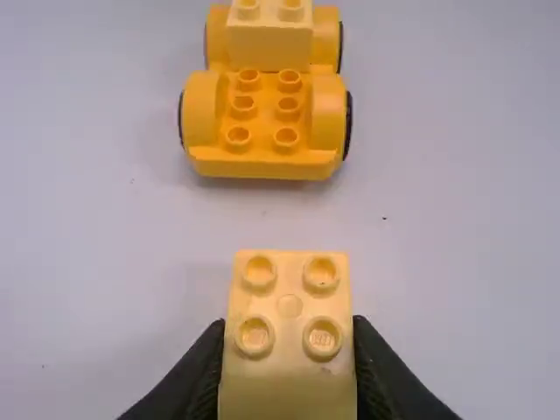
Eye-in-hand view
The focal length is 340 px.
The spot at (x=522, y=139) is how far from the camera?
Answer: Around 0.150 m.
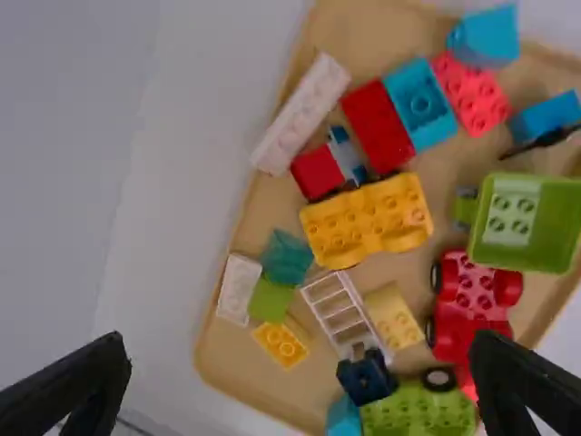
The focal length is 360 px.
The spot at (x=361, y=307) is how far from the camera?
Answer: Around 0.313 m.
